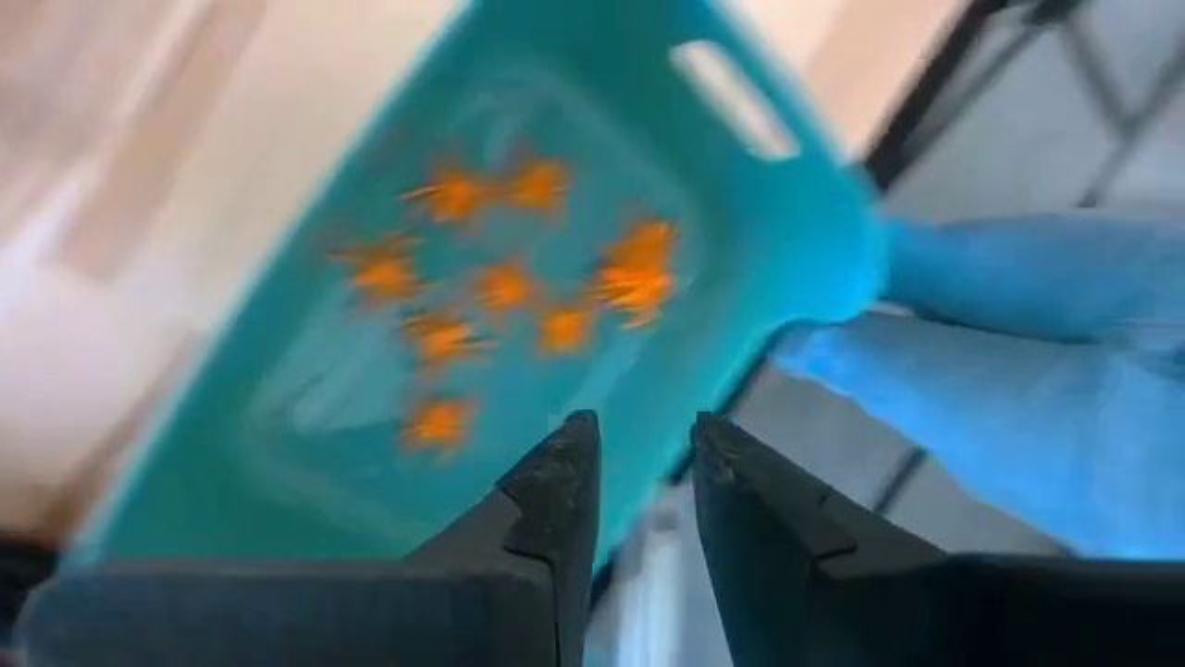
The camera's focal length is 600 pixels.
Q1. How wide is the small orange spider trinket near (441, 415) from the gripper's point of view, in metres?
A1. Approx. 0.022 m.

